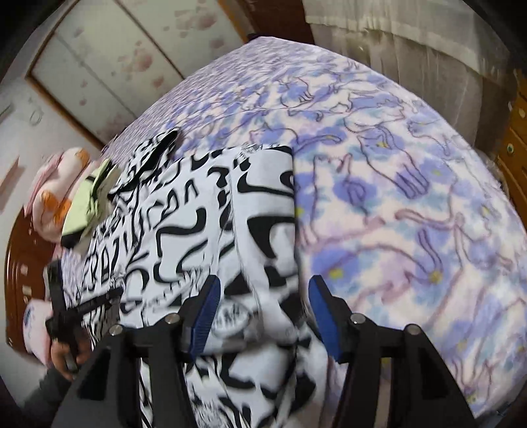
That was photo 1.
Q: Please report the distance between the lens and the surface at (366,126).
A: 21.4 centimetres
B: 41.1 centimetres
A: A
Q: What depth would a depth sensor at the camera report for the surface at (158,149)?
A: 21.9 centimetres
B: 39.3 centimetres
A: B
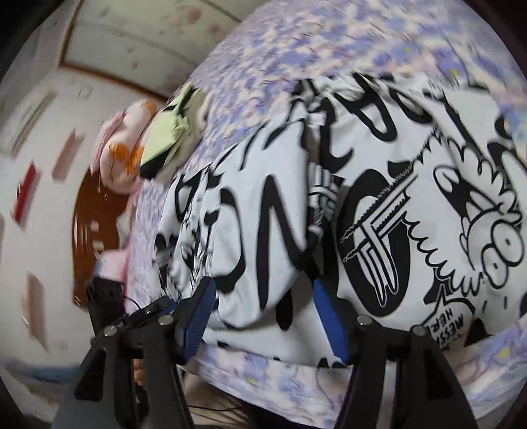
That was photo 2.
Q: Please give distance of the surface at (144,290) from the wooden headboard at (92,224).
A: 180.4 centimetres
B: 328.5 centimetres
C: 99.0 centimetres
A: C
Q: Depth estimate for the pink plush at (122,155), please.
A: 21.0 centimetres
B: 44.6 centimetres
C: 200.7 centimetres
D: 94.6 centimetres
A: D
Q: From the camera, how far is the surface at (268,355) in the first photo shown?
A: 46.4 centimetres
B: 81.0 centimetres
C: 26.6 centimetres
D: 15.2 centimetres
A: D
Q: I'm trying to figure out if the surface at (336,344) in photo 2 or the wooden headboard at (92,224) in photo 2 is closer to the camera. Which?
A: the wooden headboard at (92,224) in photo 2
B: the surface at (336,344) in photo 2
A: B
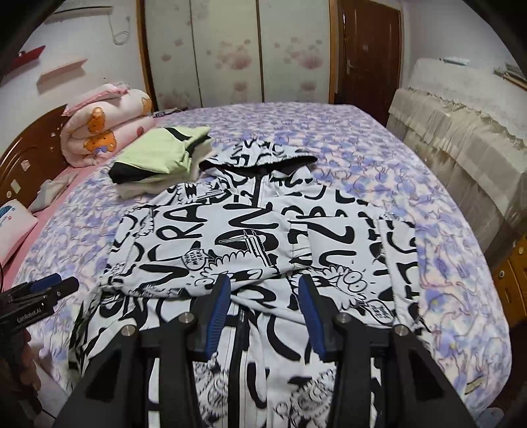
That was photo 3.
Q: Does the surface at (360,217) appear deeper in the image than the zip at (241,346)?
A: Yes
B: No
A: A
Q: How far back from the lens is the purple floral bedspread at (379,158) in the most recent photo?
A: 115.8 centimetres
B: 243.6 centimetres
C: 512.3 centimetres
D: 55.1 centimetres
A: D
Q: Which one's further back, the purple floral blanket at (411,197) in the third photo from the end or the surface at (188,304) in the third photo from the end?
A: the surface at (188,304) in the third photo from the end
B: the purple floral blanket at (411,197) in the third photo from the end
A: B
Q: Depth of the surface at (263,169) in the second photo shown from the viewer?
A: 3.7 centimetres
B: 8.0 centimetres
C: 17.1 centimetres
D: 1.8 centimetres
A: C
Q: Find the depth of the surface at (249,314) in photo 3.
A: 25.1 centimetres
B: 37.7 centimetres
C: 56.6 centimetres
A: A
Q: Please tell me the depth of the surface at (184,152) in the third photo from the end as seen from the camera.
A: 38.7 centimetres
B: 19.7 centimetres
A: A
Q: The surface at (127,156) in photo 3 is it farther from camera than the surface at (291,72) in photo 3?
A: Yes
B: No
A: B
